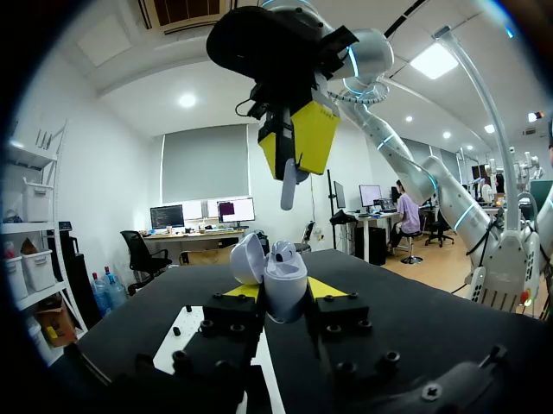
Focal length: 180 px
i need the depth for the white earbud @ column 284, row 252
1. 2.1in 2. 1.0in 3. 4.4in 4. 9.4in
3.
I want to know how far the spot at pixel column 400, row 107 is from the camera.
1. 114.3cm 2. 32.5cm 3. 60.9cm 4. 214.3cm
4.
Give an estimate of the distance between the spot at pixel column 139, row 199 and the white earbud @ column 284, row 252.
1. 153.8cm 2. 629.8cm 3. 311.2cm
3.
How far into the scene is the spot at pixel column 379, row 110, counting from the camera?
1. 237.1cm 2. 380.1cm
1.
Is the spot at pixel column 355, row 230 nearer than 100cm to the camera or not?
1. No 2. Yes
1.
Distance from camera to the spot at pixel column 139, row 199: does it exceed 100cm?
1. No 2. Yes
2.
